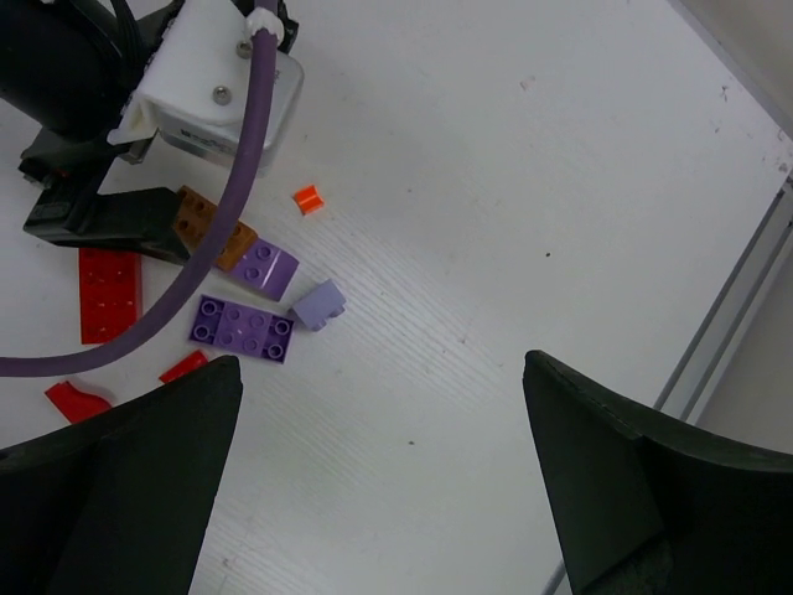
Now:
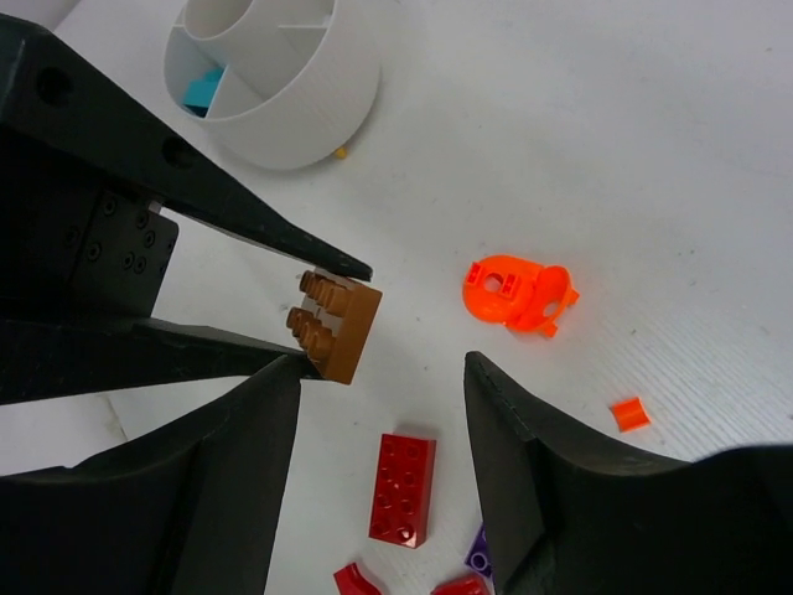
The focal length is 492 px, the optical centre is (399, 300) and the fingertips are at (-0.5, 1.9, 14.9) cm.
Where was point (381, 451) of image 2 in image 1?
[81, 257]
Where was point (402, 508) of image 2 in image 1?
[117, 305]
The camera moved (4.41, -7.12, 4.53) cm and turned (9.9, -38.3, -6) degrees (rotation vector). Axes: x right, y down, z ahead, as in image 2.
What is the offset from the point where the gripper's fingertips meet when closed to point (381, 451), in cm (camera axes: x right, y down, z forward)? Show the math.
In image 1: (81, 257)
Lens distortion: small
Corrected for the turn = (81, 257) rotated by (-9.9, 38.3, 6) degrees = (447, 333)
Disparity in y = 333 - 451 = -118 px
Pixels from centre = 333 - 300 = 33 px
Depth = (focal length * move down - pixels from centre * move ahead) / disparity = (492 * (-7.12) - 33 * 4.53) / (-118) = (-3503.04 - 149.49) / (-118) = -3652.53 / (-118) = 31.0 cm
Right of the camera = (x - centre x) * depth / focal length = (381 - 399) * 31.0 / 492 = -1.1 cm
Down from the camera = (y - centre y) * depth / focal length = (451 - 300) * 31.0 / 492 = 9.5 cm
From the fingertips = (right, down, depth) - fingertips = (-1.1, 9.5, 31.0) - (-0.5, 1.9, 14.9) = (-0.6, 7.6, 16.1) cm
If I closed now, would that point be between the fingertips? no
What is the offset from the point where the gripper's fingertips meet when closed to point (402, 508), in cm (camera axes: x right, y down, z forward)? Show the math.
In image 1: (117, 305)
Lens distortion: small
Corrected for the turn = (117, 305) rotated by (-9.9, 38.3, 6) degrees = (468, 378)
Disparity in y = 378 - 508 = -130 px
Pixels from centre = 378 - 300 = 78 px
Depth = (focal length * move down - pixels from centre * move ahead) / disparity = (492 * (-7.12) - 78 * 4.53) / (-130) = (-3503.04 - 353.34) / (-130) = -3856.38 / (-130) = 29.7 cm
Right of the camera = (x - centre x) * depth / focal length = (402 - 399) * 29.7 / 492 = 0.2 cm
Down from the camera = (y - centre y) * depth / focal length = (508 - 300) * 29.7 / 492 = 12.6 cm
From the fingertips = (right, down, depth) - fingertips = (0.2, 12.6, 29.7) - (-0.5, 1.9, 14.9) = (0.7, 10.7, 14.8) cm
If I closed now, would that point be between the fingertips? no
